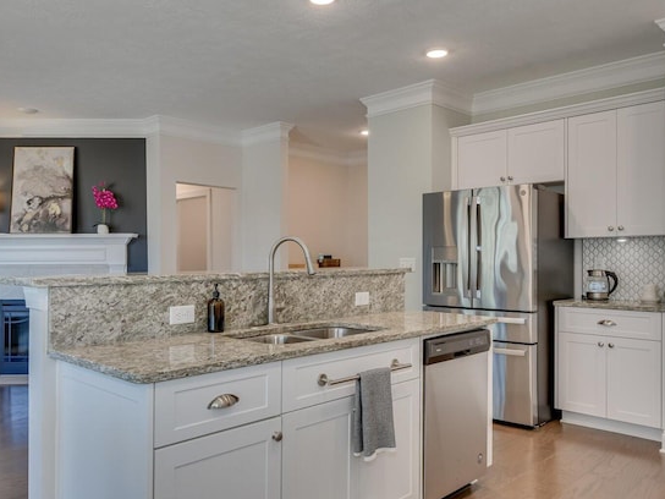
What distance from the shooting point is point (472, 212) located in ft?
14.0

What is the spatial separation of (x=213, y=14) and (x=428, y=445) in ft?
8.72

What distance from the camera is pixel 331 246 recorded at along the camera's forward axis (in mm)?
8073

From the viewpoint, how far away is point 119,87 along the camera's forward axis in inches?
186

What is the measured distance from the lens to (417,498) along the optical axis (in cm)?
262

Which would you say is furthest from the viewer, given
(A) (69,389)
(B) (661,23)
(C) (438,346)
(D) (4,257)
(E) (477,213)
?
(D) (4,257)

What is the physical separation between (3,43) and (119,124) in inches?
88.1

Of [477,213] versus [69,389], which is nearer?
[69,389]

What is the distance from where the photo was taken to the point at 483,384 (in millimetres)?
2944

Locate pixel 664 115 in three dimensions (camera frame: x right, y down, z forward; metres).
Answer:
(2.22, -0.89, 3.81)

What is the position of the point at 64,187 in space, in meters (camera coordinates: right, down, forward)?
(-2.84, -0.65, 5.89)

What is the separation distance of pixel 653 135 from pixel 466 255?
1480 millimetres

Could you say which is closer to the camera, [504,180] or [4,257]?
[504,180]

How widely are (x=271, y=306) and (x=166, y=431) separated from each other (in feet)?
3.50

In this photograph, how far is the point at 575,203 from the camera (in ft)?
13.9

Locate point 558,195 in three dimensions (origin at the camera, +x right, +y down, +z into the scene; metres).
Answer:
(1.69, -0.41, 4.26)

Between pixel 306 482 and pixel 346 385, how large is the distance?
0.40 m

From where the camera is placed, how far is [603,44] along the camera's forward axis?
3.86 metres

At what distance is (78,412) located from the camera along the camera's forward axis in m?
1.99

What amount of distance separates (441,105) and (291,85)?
1293 millimetres

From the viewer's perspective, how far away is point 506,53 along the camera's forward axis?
13.1 ft

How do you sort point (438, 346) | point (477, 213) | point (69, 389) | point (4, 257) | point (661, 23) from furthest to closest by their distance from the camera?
point (4, 257) → point (477, 213) → point (661, 23) → point (438, 346) → point (69, 389)

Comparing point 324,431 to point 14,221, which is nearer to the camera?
point 324,431
